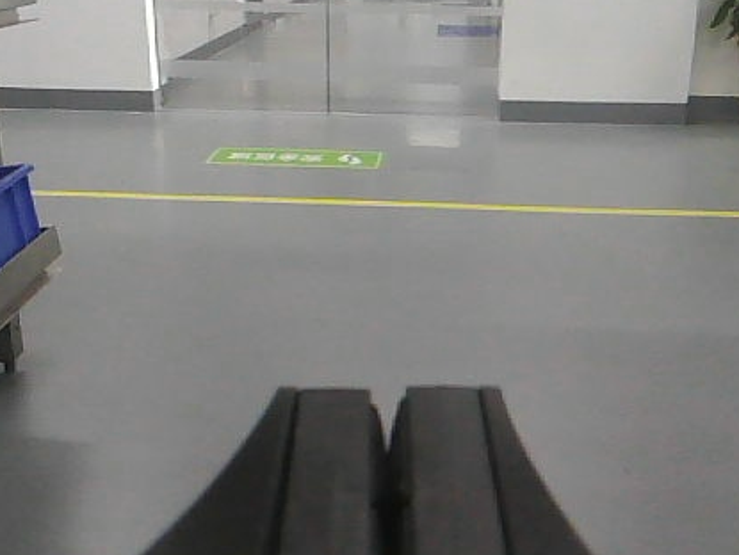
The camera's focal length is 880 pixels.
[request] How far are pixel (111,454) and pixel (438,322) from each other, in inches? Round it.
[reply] They're about 34 in apart.
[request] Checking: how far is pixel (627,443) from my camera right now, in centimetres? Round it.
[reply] Its depth is about 176 cm.
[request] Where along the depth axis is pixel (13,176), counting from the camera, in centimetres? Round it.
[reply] Estimated at 177 cm.
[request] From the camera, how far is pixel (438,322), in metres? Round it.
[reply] Close to 2.24 m.
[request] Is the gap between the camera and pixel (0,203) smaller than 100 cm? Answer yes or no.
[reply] No.
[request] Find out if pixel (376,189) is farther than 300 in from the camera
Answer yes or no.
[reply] No.
